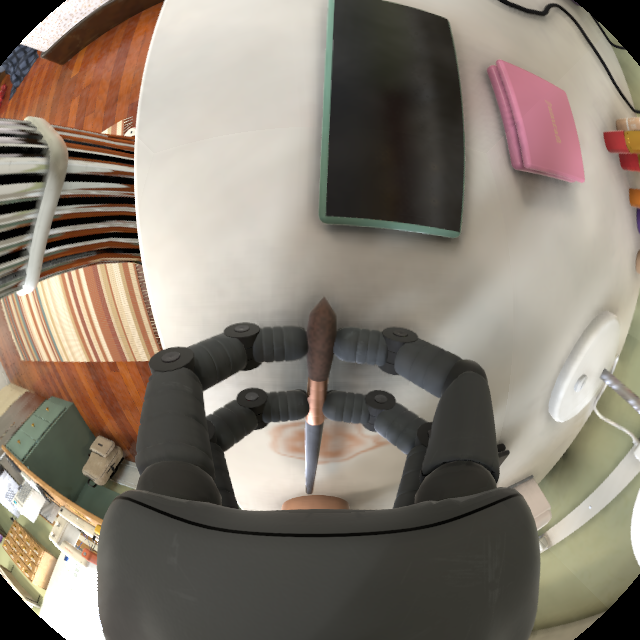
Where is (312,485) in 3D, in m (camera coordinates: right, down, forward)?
(-0.006, 0.124, 0.155)

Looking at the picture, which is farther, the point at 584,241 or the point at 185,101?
the point at 584,241

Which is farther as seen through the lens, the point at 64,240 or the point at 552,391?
the point at 64,240

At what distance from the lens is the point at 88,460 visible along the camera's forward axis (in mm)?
1055

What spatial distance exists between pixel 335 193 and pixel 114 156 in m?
0.437

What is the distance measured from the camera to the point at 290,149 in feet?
0.301

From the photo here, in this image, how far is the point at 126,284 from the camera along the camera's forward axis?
849mm

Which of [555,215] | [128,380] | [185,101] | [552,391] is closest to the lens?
[185,101]

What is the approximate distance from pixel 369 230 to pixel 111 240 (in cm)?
51.5

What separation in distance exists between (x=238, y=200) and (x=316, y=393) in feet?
0.323

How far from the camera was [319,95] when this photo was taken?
8.0 cm

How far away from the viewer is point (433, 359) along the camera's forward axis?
84mm

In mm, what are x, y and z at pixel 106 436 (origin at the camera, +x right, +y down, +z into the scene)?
(-1709, 933, 1284)

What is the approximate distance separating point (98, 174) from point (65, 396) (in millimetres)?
2103

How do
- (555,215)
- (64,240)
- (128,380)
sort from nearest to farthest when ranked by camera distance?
1. (555,215)
2. (64,240)
3. (128,380)

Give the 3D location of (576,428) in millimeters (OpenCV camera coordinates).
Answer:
(417, 176, 213)

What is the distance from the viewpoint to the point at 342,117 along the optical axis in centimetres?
7.9

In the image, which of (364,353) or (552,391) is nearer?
(364,353)

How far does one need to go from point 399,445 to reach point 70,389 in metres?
2.198

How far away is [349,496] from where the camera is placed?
0.652 ft

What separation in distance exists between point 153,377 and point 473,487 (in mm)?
90

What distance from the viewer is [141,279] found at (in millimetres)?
851

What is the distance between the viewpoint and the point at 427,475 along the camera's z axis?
1.83 inches
